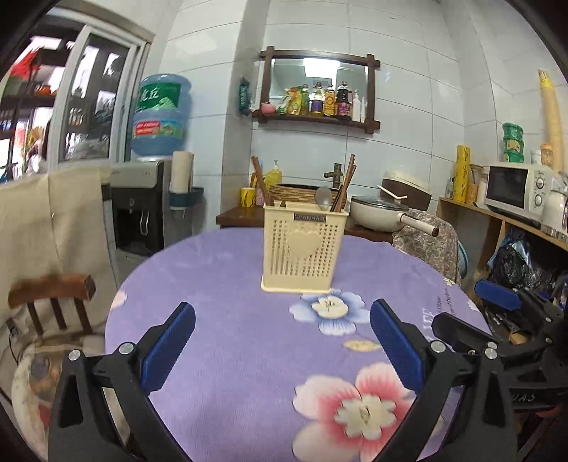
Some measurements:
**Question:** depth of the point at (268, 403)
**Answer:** 18 cm

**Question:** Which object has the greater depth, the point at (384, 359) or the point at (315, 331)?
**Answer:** the point at (315, 331)

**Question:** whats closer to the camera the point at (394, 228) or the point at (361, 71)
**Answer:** the point at (394, 228)

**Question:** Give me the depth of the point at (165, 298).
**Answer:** 32 cm

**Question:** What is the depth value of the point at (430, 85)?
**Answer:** 94 cm

